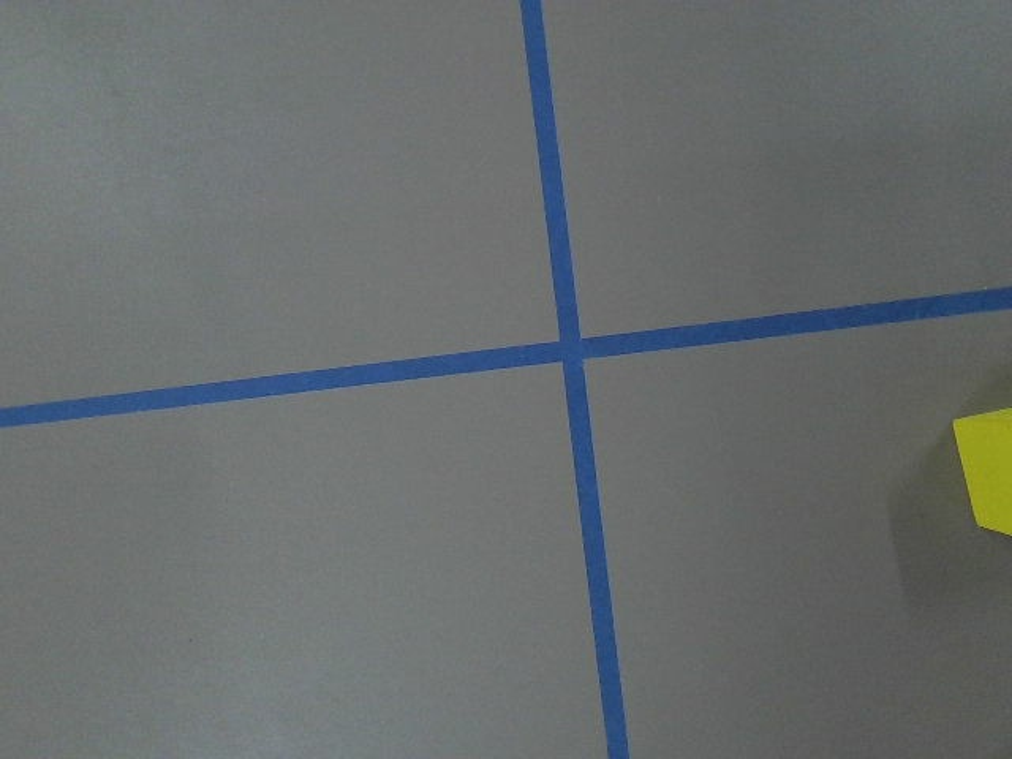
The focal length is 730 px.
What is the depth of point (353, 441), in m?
0.364
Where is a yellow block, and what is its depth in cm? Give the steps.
Location: (982, 470)
Opposite edges: (981, 413), (981, 527)
Span in pixels = 527 − 413 = 114 px
Physical span ≈ 5.3 cm
Depth = focal length × physical span ÷ span in pixels = 730 × 5.3 ÷ 114 = 33.9 cm
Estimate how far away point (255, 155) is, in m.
0.368
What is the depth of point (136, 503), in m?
0.375
